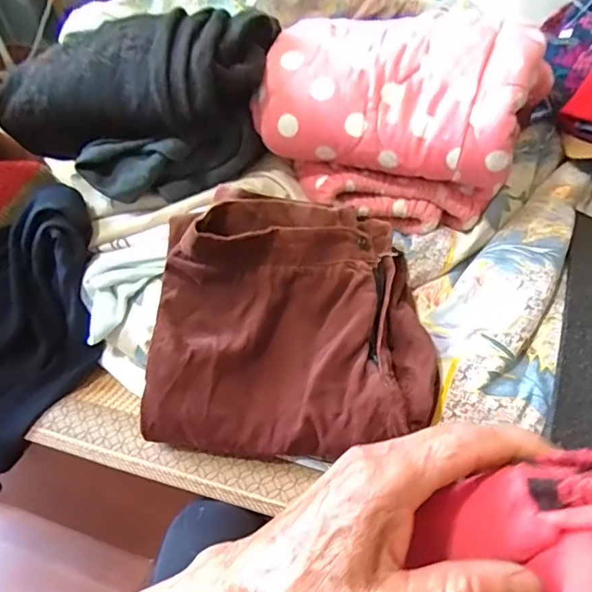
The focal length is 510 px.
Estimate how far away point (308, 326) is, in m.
0.40
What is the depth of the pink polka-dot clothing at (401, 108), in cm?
52.8
